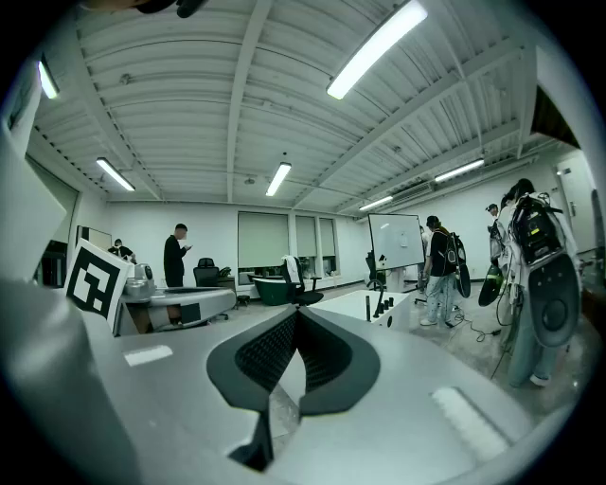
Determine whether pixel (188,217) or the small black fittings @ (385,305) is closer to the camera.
small black fittings @ (385,305)
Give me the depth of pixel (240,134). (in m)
1.67
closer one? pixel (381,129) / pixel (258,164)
pixel (381,129)
